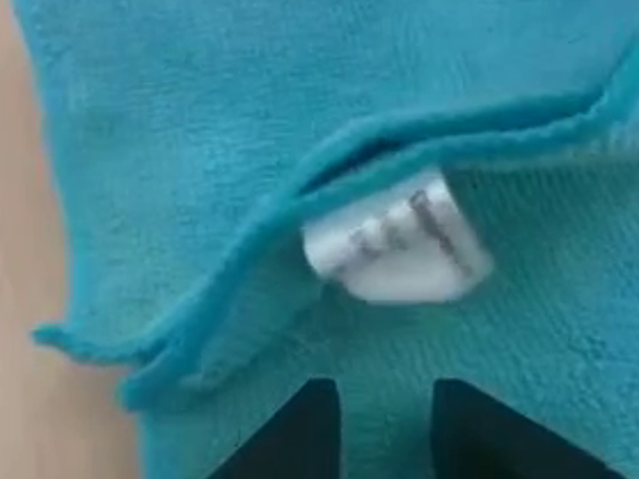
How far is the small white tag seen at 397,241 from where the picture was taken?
The camera is 12 cm from the small white tag seen at 397,241.

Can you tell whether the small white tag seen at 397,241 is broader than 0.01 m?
yes

